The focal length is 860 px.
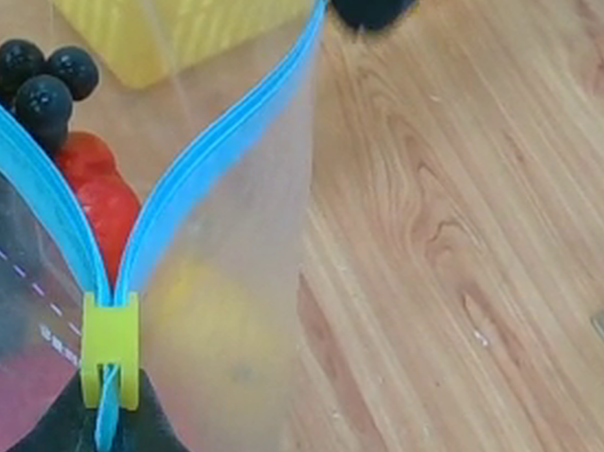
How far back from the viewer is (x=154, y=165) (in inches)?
18.00

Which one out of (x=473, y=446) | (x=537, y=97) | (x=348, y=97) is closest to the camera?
(x=473, y=446)

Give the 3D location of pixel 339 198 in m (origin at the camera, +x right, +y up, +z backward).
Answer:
(0.019, 0.015, -0.489)

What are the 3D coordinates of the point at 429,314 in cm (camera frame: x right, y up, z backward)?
(6.5, -4.7, -46.4)

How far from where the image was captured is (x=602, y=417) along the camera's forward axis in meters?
0.463

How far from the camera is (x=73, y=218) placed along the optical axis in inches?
5.14

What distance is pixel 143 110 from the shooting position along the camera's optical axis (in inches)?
18.75

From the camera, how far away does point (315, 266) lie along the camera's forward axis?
0.458 m

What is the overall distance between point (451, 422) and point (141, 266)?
1.082 feet

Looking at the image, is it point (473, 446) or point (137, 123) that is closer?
point (473, 446)

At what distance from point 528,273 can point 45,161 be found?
15.85 inches

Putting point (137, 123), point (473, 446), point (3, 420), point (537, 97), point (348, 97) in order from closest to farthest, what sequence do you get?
point (3, 420) < point (473, 446) < point (137, 123) < point (348, 97) < point (537, 97)

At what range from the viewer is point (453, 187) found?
52.0 centimetres

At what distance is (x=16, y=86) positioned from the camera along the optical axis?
10.24 inches

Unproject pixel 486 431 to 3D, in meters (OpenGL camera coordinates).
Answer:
(0.089, -0.101, -0.436)

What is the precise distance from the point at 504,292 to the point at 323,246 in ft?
0.337

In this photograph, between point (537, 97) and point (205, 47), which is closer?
point (205, 47)

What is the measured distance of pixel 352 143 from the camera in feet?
1.688

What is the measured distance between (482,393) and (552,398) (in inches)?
1.54

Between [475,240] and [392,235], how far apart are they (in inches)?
1.98

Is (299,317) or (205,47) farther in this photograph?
(205,47)

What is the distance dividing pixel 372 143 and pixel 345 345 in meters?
0.137

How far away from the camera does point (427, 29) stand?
59.1 centimetres
